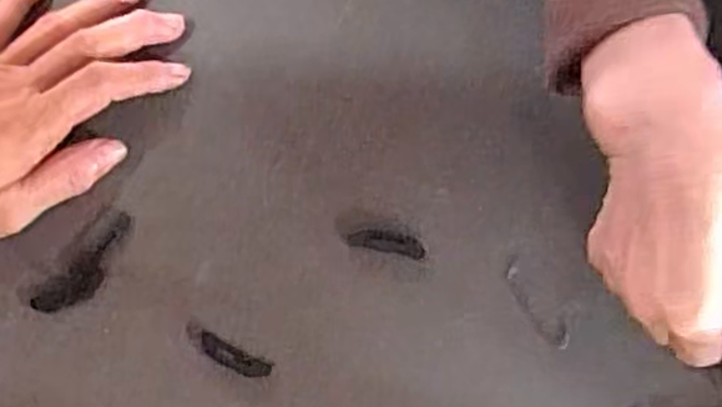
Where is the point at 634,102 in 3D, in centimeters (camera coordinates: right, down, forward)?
(10.2, -3.8, 32.4)

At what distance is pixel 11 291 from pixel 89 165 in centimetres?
6.6

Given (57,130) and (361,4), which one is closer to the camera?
(57,130)

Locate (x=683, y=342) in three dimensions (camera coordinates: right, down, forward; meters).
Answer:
(0.127, 0.055, 0.335)

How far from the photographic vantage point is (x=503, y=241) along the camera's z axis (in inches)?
15.60

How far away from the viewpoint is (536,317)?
1.276 ft

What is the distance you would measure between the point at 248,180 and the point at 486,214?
11.2 centimetres

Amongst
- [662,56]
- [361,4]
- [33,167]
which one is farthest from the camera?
[361,4]

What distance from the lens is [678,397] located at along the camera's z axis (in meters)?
0.380

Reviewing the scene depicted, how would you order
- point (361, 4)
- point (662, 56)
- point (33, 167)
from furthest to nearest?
point (361, 4) > point (33, 167) > point (662, 56)

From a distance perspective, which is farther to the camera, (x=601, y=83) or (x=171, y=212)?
(x=171, y=212)

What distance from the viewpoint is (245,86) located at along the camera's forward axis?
0.422m

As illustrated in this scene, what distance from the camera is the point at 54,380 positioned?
38.4 centimetres

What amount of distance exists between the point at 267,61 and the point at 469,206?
12.1cm

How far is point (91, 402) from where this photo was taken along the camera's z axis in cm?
38.3

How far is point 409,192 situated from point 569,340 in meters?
0.099

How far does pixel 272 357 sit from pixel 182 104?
12.8 cm

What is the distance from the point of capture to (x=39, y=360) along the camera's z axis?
384mm

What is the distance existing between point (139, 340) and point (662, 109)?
24.1 centimetres

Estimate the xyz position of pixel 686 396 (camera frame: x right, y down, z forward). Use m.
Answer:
(0.145, 0.086, 0.380)

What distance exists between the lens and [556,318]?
1.273 ft

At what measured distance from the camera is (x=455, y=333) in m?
0.389

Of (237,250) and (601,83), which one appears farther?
(237,250)
